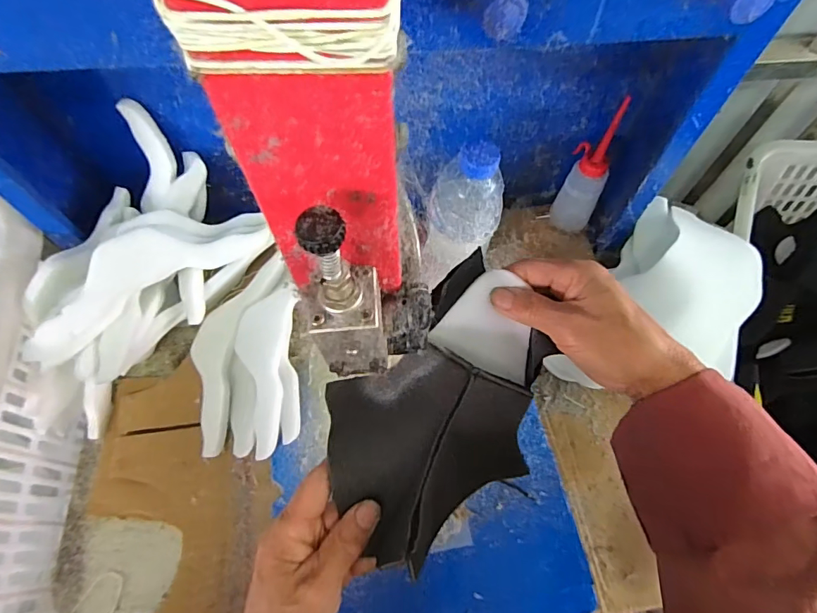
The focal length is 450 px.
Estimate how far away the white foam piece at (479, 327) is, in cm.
34.0
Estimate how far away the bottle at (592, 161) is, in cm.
56.2
